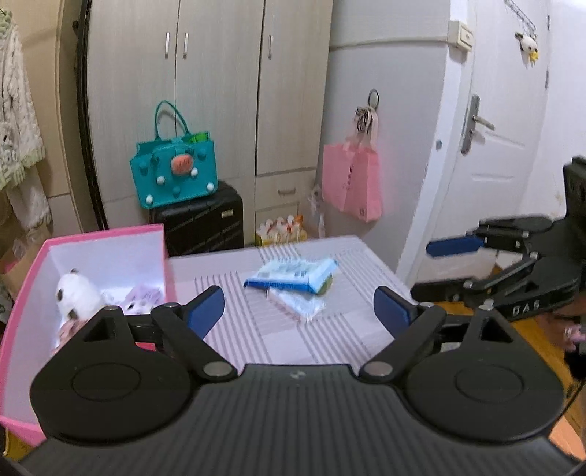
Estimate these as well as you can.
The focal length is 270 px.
### need distance the tissue packs at pixel (293, 282) to the surface at (423, 278)
(in centimetres)
98.1

### Could you tell me how far apart the surface at (269, 70) and the surface at (385, 123) really are (centimetres)?
53.9

### From where the camera sits, does the tissue packs at pixel (293, 282) lie nearer than the surface at (423, 278)? Reply YES or NO.
YES.

### If I drew a straight line from the surface at (111, 212) to the surface at (330, 262), how long would it be (centimetres)?
99.3

